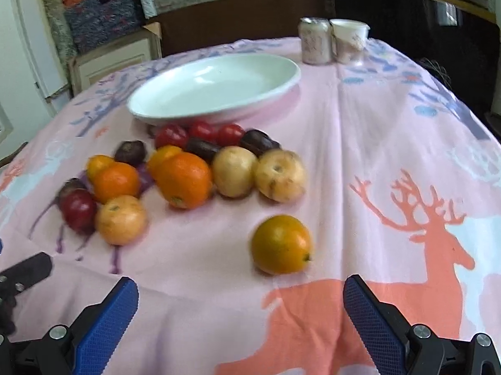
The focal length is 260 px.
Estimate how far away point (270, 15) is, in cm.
94.0
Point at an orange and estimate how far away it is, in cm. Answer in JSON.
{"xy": [184, 179], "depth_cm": 18.8}
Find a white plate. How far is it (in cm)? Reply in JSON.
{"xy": [225, 87], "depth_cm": 37.1}
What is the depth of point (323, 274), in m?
0.15
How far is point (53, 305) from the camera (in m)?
0.16
